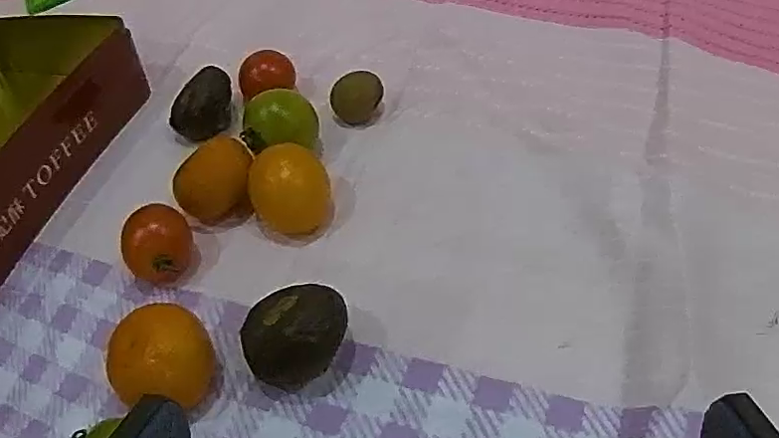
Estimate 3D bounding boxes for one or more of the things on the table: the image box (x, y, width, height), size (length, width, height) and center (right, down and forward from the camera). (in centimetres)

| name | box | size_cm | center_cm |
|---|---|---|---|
| green fruit | [241, 284, 107, 106] | [3.7, 3.1, 2.5] | [-3.2, 4.2, 20.4] |
| orange fruit | [120, 204, 73, 81] | [2.8, 2.3, 2.5] | [-9.3, 1.3, 23.8] |
| orange fruit | [248, 143, 83, 92] | [3.0, 2.8, 2.8] | [-3.9, -1.0, 25.0] |
| orange fruit | [172, 133, 81, 90] | [3.4, 2.3, 2.9] | [-7.3, -1.2, 25.5] |

